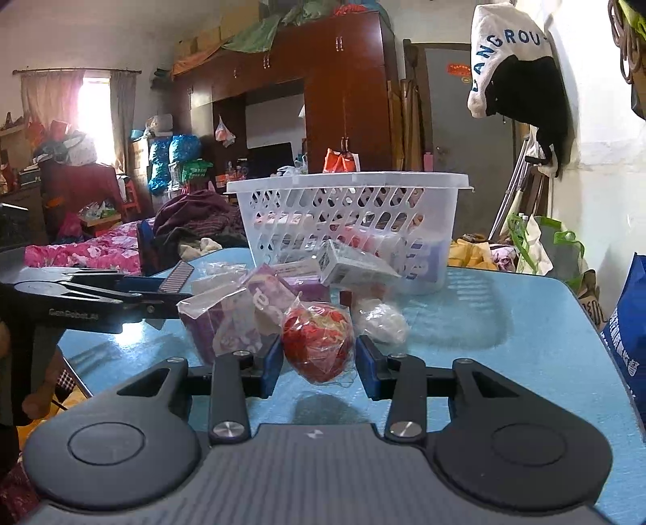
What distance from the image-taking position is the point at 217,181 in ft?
10.307

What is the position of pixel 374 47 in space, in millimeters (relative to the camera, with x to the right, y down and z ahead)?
(459, -1878, 2004)

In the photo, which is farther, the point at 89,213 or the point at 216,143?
the point at 216,143

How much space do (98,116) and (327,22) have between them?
281.8 cm

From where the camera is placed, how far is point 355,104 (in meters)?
2.261

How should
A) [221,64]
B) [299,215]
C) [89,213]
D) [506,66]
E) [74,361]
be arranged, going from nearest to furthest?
1. [74,361]
2. [299,215]
3. [506,66]
4. [89,213]
5. [221,64]

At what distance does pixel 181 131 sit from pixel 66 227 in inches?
75.12

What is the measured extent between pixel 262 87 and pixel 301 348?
311.5 cm

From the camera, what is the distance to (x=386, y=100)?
2.146 meters

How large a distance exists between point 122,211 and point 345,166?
7.918ft

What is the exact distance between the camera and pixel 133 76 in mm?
2782

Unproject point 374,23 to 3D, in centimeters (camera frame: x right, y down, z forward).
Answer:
(46.7, -211.8, 190.9)

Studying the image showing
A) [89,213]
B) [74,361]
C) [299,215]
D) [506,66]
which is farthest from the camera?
[89,213]

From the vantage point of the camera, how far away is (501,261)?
3.185ft

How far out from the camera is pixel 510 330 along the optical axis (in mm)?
225

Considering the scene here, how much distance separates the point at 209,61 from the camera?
2.696m

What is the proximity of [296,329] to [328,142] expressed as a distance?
2.614 m

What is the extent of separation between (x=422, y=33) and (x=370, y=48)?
2.490ft

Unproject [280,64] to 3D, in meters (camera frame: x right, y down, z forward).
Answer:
(-0.389, -1.988, 2.391)

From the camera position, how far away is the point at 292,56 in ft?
7.592

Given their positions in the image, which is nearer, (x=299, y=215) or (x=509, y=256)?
(x=299, y=215)

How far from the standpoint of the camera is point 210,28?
264.8 centimetres

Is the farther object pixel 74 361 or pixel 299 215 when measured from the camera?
pixel 299 215
